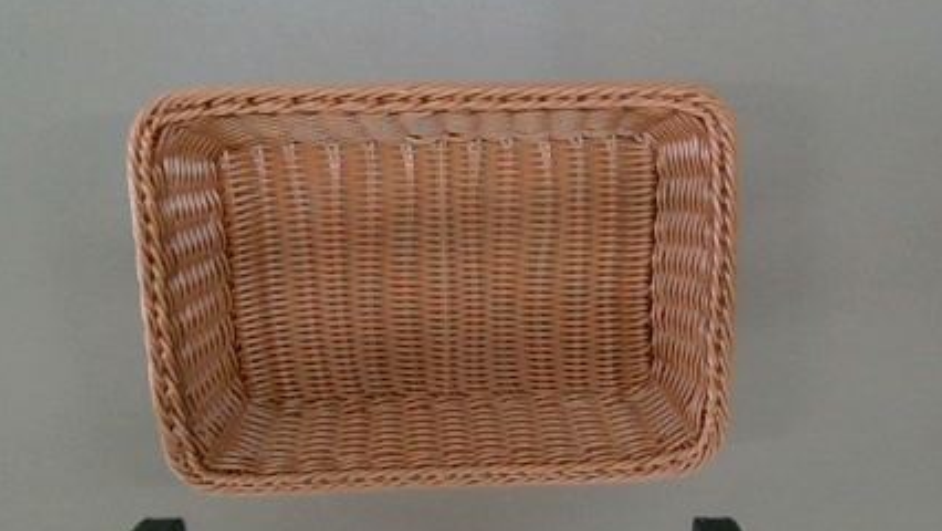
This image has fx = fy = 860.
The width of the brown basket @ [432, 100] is 24.2 centimetres.
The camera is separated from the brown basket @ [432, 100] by 47.7 centimetres.
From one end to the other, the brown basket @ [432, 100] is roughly 34.4 centimetres.
